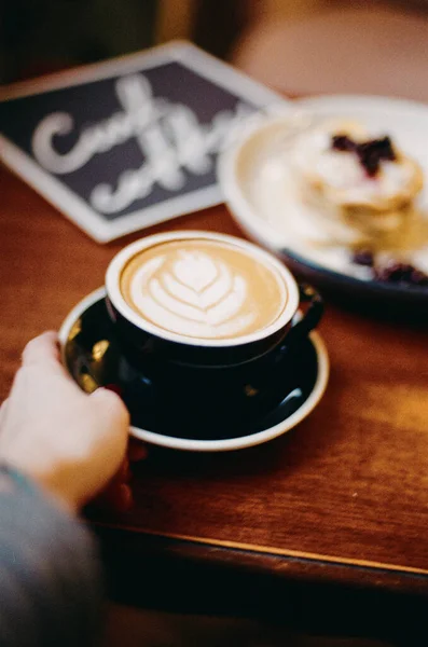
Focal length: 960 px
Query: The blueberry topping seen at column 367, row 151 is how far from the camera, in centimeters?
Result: 64.0 centimeters
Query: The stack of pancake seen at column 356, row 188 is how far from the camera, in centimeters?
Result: 63.1 centimeters
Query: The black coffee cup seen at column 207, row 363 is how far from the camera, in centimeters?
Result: 45.6 centimeters
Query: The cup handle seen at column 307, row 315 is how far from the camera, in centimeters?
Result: 49.3 centimeters
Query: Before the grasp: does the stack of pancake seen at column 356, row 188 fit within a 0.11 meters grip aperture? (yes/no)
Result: Yes
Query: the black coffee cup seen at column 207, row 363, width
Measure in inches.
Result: 3.8 inches
